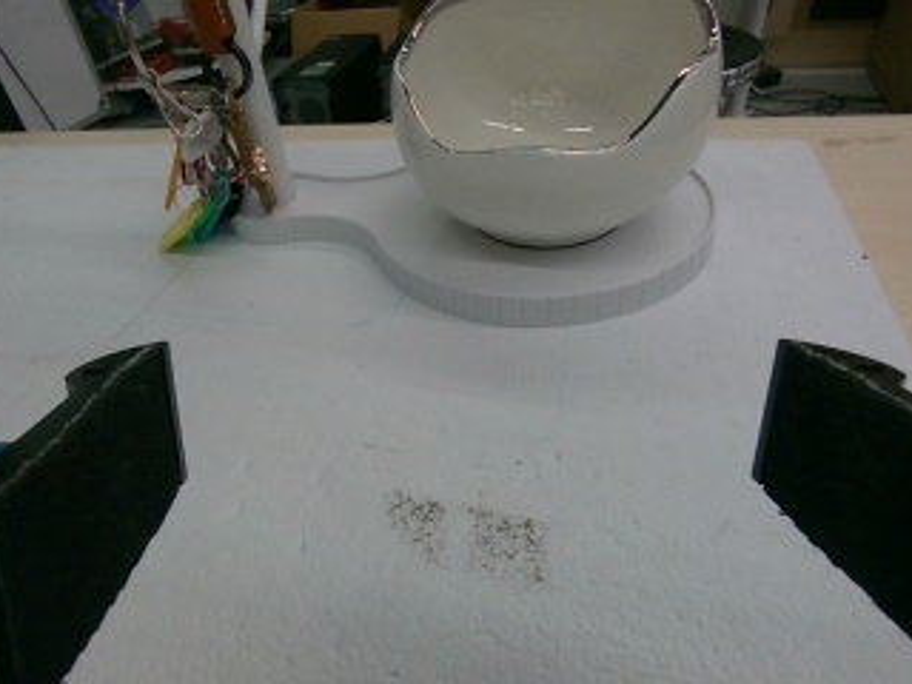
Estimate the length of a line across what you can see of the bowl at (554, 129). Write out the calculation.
Physical size ≈ 12.3 cm
Opposite edges: (394, 123), (711, 123)
Size in the image = 711 - 394 = 317 px
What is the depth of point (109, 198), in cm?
41.6
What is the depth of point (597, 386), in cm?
22.9
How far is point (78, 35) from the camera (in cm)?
238.0
